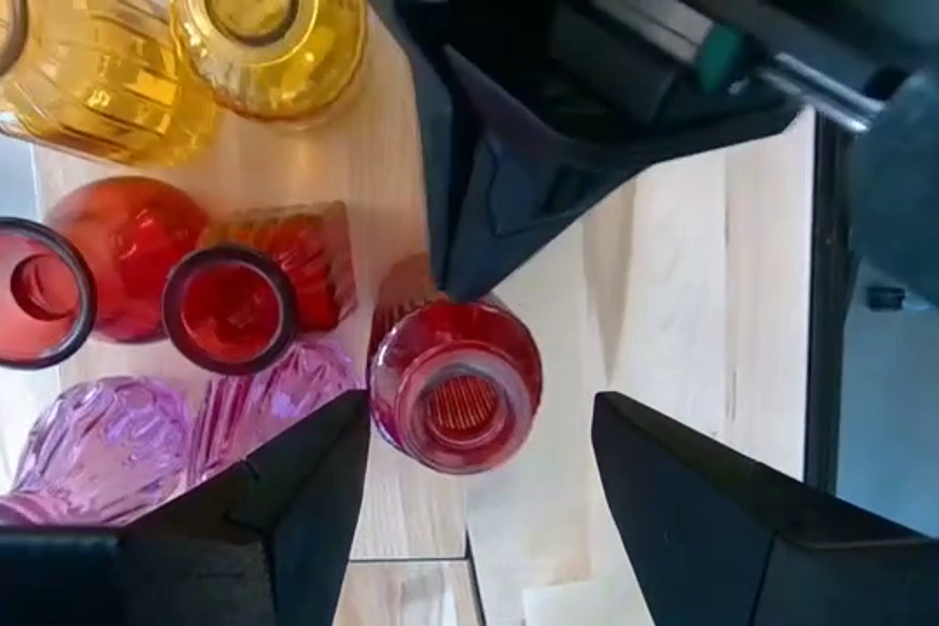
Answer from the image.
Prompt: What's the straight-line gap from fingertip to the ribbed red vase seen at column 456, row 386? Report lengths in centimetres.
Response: 4 centimetres

